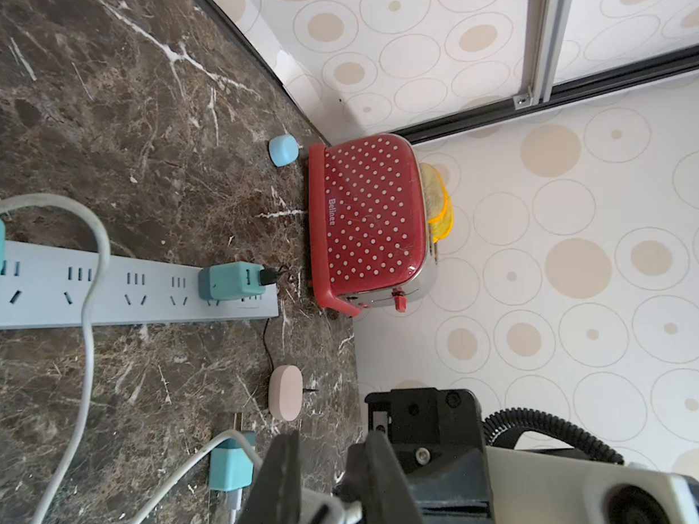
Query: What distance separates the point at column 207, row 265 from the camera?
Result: 39.2 centimetres, roughly.
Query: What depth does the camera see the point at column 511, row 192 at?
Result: 79.1 centimetres from the camera.
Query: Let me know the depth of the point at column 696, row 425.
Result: The point at column 696, row 425 sits about 66.0 centimetres away.
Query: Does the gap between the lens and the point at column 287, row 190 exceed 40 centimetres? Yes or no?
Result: yes
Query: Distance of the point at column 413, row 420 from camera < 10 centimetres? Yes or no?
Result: no
